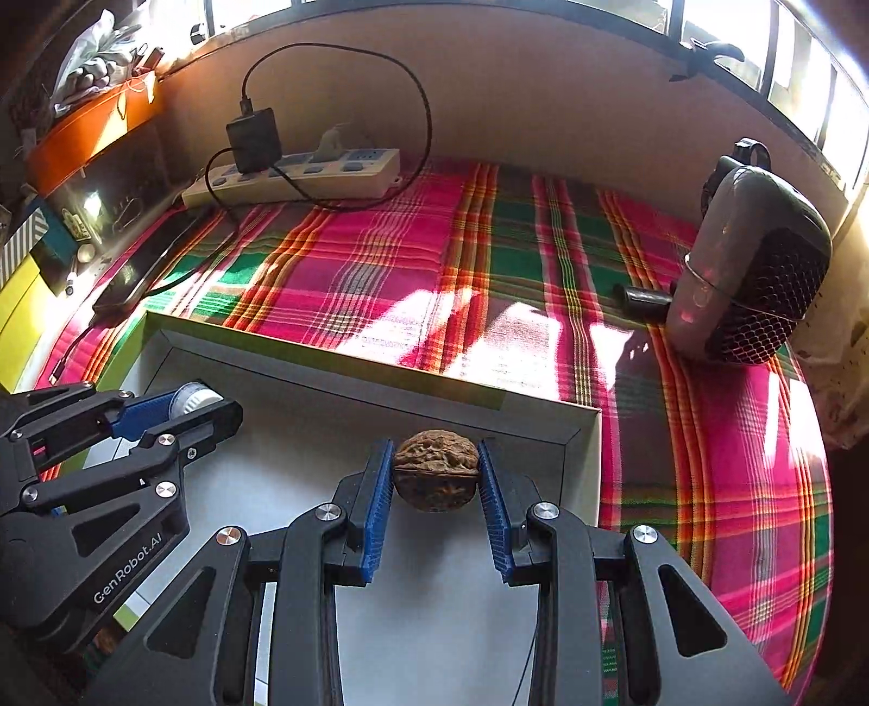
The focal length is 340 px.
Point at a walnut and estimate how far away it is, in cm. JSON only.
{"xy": [435, 471], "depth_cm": 9.8}
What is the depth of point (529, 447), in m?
0.14
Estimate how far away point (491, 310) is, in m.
0.18
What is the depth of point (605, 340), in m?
0.18
